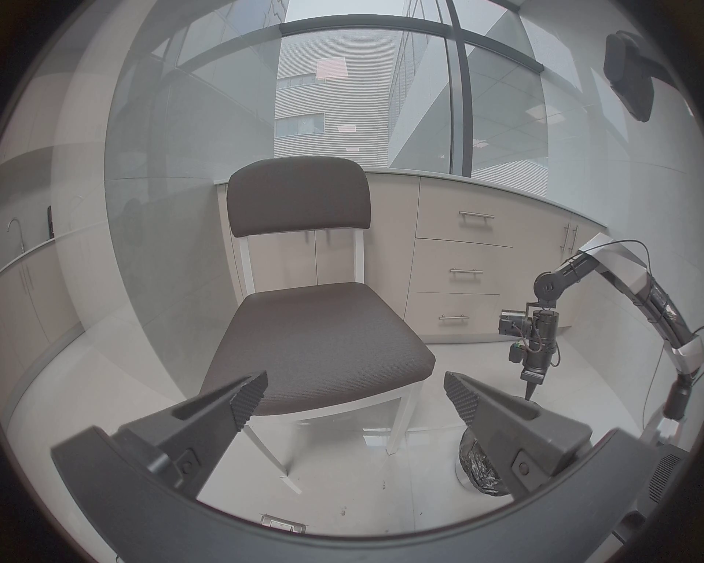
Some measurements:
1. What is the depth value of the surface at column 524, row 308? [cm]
76.4 cm.
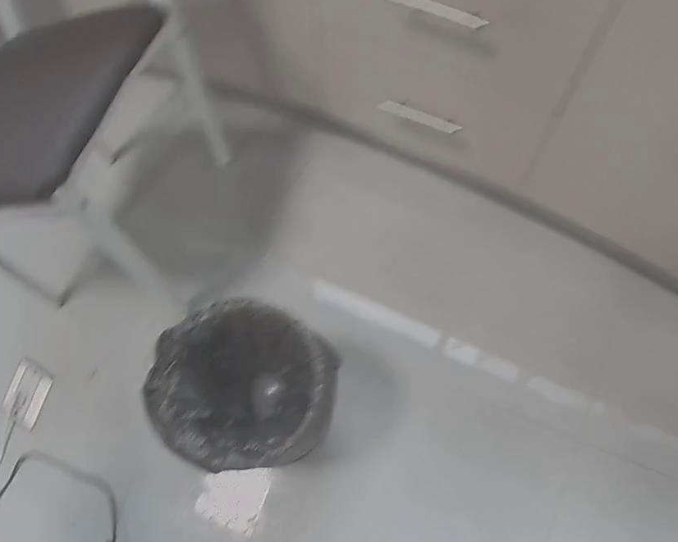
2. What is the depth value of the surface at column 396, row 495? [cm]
70.6 cm.
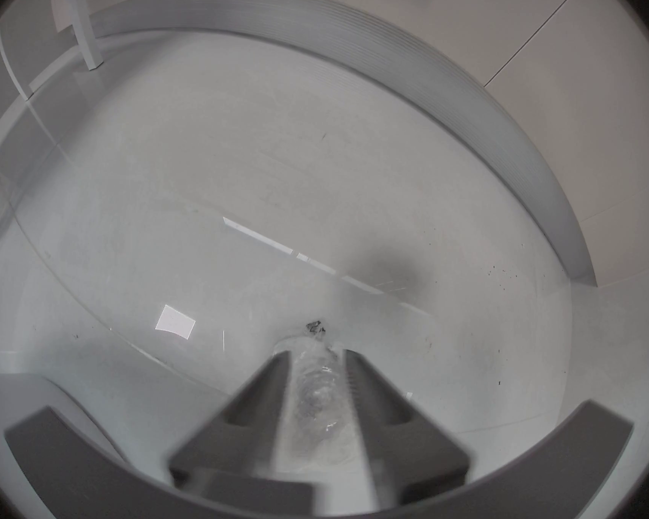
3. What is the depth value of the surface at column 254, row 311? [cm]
12.8 cm.
